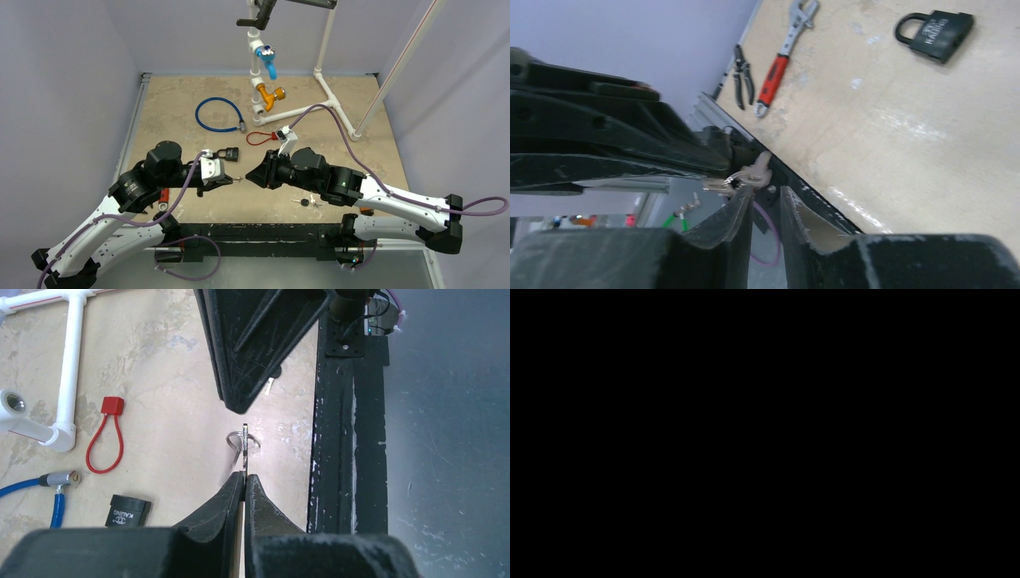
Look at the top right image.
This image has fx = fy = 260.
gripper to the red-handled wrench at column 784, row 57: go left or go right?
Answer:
Hmm, right.
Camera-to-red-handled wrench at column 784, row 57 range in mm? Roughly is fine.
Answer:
Roughly 511 mm from the viewpoint.
